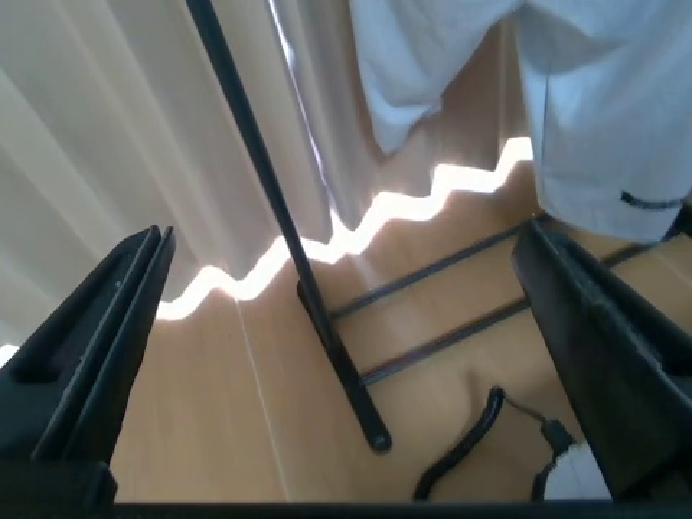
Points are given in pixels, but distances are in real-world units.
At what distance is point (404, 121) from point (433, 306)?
367 mm

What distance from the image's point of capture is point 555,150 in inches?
24.02

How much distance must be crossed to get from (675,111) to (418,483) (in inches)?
22.52

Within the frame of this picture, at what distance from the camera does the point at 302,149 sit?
0.763 m

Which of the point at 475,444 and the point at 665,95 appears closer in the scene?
the point at 665,95

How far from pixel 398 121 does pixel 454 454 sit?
49.4 centimetres

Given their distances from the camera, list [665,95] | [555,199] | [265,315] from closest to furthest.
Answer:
[665,95] < [555,199] < [265,315]

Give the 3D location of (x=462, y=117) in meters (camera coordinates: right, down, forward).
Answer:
(0.213, -0.263, 0.883)

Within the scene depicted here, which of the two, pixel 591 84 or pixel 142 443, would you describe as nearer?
pixel 591 84

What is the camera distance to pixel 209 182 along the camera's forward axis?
29.81 inches

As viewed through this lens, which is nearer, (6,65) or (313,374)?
(6,65)

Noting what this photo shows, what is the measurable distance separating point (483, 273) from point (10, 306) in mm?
879

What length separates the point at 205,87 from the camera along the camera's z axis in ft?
2.161

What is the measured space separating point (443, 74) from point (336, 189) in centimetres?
32.3

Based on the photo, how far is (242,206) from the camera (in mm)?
825

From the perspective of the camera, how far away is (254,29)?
1.991ft

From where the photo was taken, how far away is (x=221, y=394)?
33.39 inches

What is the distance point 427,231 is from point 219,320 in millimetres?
464

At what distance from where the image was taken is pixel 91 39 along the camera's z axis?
0.550m

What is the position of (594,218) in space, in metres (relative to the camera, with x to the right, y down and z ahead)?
(0.338, -0.056, 0.664)

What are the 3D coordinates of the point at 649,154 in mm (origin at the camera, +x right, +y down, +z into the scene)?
(342, -119, 554)

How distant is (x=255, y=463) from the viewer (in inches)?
30.11

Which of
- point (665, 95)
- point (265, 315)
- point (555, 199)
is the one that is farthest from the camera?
point (265, 315)
